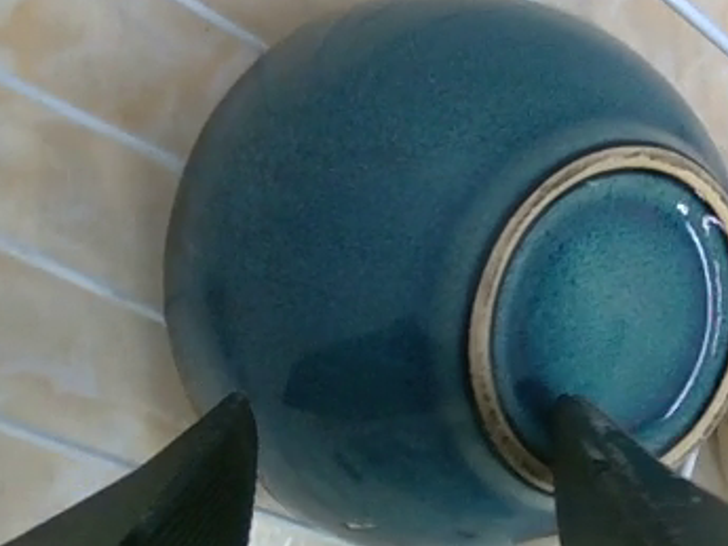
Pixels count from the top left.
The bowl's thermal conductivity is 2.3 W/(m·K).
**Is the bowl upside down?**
Yes, the bowl is upside down.

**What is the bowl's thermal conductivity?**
The bowl's thermal conductivity is 2.3 W/(m·K).

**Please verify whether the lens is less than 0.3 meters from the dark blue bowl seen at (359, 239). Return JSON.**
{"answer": true}

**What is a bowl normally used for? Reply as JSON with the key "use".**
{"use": "holding food"}

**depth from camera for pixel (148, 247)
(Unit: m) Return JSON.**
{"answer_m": 0.210}

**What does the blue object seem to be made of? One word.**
Ceramic

